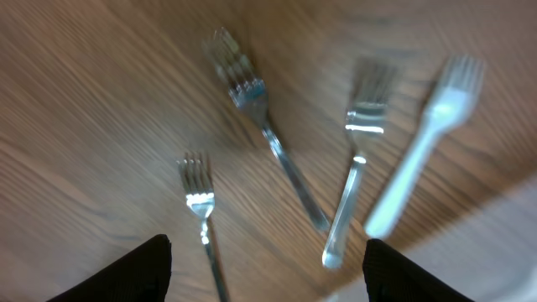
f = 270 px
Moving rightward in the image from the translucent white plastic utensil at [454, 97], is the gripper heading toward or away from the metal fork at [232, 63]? Away from.
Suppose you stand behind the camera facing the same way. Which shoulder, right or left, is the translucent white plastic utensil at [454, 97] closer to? Right.
